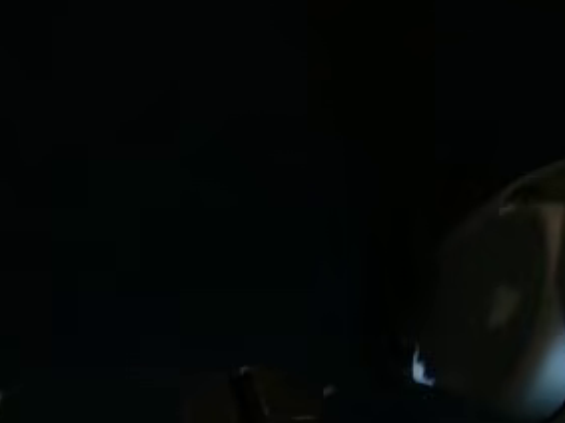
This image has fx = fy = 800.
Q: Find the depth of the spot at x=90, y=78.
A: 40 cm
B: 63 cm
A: B: 63 cm
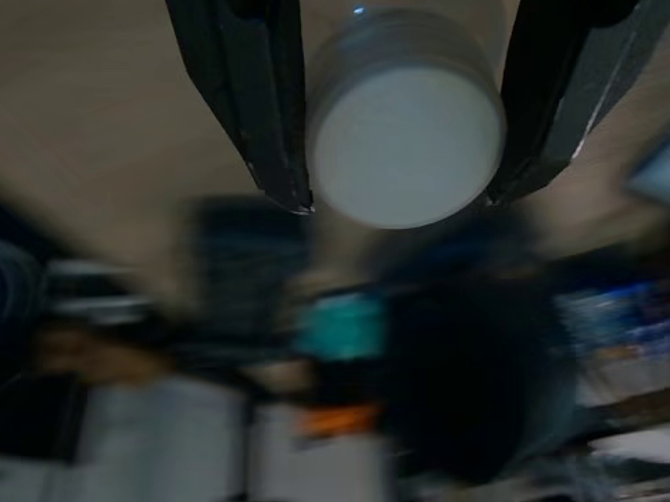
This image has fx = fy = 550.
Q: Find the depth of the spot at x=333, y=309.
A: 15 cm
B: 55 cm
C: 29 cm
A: B: 55 cm
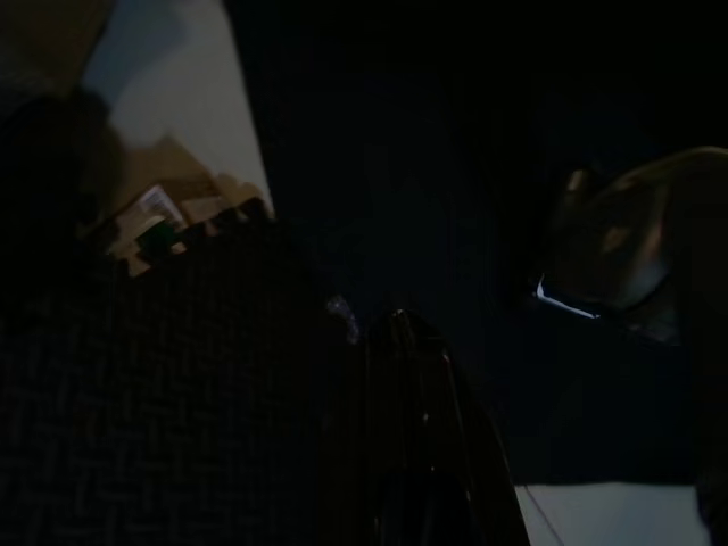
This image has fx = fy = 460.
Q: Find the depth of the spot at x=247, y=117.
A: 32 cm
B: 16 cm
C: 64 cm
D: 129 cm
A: C: 64 cm
